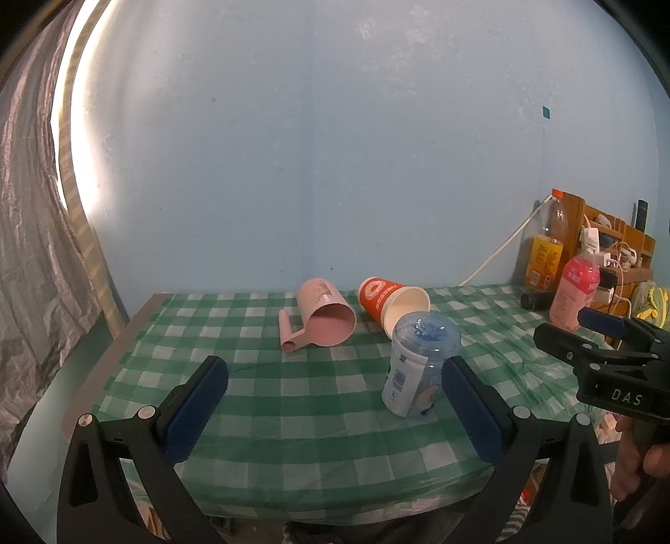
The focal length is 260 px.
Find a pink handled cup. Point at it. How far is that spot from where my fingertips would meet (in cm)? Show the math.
Where the fingertips would meet: pixel (332, 346), depth ≈ 13.1 cm
Pink handled cup: pixel (329, 320), depth ≈ 37.6 cm
Forward = object depth - fingertip depth = 37.6 - 13.1 = 24.5 cm
Right of the fingertips ≈ -0.5 cm
Down from the fingertips ≈ 2.5 cm
Total distance = sqrt(forward^2 + right^2 + down^2) = sqrt(24.5^2 + (-0.5)^2 + 2.5^2) = 24.6 cm
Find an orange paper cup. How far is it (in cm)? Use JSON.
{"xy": [387, 301], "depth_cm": 35.4}
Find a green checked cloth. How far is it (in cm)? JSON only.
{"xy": [301, 439], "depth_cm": 22.2}
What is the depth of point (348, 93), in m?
0.360
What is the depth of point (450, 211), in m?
0.469
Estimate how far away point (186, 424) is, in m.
0.064
